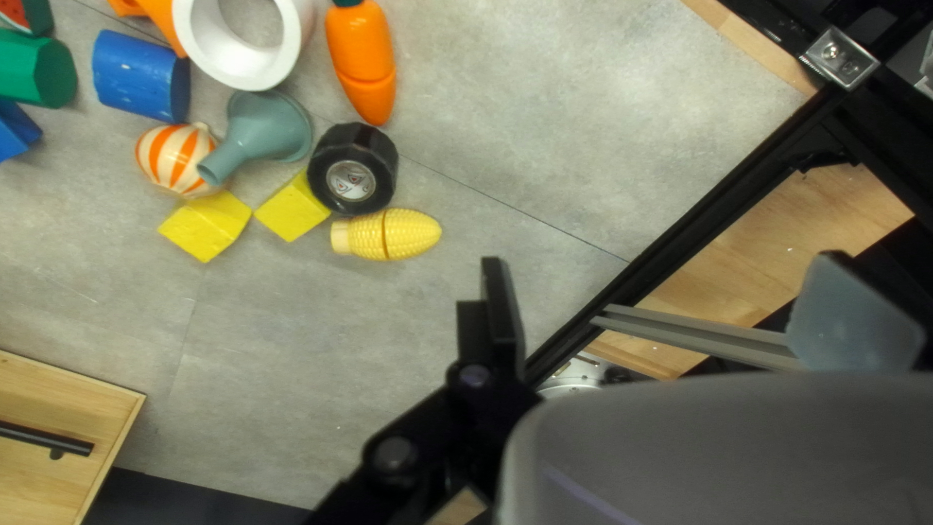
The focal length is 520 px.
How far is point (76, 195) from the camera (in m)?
0.38
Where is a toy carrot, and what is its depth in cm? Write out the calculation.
Pixel: (364, 59)
Endpoints: (335, 69), (394, 56)
Apparent size = √((394 - 335)² + (69 - 56)²) = 60 px
True size ≈ 3.3 cm
Depth = focal length · true size / apparent size = 520 · 3.3 / 60 = 28.6 cm
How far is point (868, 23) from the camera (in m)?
0.29
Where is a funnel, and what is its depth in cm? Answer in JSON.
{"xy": [262, 131], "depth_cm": 32.0}
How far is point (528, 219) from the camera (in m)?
0.39
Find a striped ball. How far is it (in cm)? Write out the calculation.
Pixel: (174, 159)
Endpoints: (173, 125), (179, 194)
Apparent size = √((179 - 173)² + (194 - 125)²) = 69 px
True size ≈ 4.1 cm
Depth = focal length · true size / apparent size = 520 · 4.1 / 69 = 30.9 cm
